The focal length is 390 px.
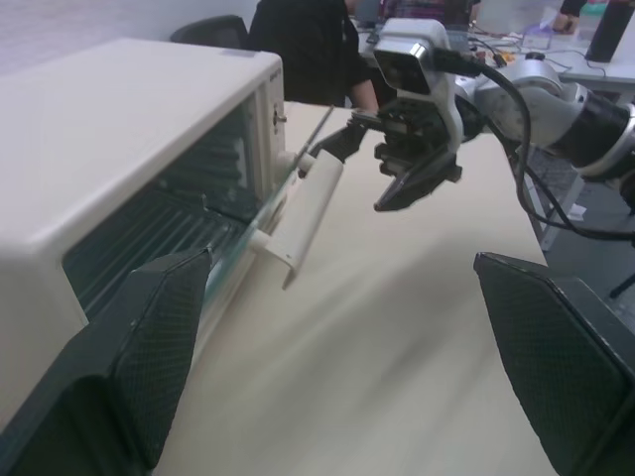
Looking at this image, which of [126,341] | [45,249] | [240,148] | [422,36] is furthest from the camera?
[240,148]

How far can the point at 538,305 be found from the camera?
0.076 m

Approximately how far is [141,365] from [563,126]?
37.0 centimetres

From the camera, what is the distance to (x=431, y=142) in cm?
30.1

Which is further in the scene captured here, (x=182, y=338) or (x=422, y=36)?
(x=422, y=36)

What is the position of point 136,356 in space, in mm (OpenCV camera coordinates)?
(-29, 19, 62)

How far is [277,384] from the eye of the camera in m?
0.298

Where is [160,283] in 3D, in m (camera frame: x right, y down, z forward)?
(-0.029, 0.008, 0.073)

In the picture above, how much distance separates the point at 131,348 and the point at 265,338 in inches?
10.92

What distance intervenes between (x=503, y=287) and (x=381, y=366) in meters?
0.238

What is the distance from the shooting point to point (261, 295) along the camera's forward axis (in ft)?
1.203

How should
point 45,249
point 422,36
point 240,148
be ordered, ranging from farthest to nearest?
point 240,148 → point 422,36 → point 45,249

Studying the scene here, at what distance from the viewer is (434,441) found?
264 mm

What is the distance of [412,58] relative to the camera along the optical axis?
247 millimetres

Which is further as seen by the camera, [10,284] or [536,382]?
[10,284]

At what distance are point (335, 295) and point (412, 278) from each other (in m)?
0.080

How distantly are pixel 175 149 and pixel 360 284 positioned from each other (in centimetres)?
22.3

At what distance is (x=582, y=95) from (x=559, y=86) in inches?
0.95

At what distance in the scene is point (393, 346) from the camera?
1.069ft

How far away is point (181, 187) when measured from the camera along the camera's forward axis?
0.425 meters

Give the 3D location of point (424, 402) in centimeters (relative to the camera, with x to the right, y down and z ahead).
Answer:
(7.9, 12.0, 28.7)

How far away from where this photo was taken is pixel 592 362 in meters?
0.062

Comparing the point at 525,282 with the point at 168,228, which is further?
the point at 168,228
